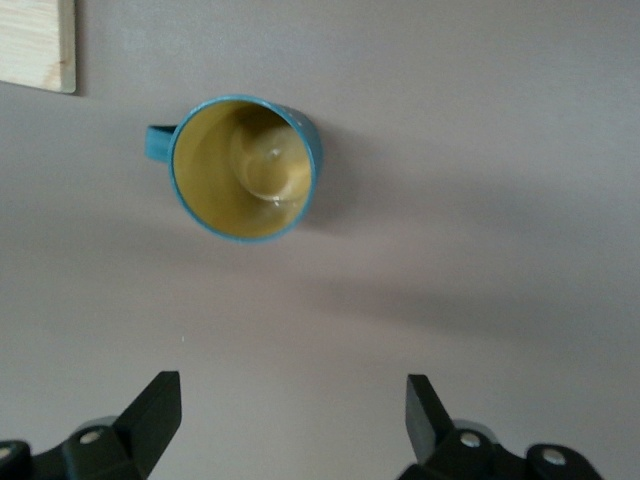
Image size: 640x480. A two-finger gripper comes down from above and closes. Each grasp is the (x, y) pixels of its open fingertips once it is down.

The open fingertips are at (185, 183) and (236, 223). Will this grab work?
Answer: No

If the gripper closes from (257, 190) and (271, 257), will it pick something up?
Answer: Yes

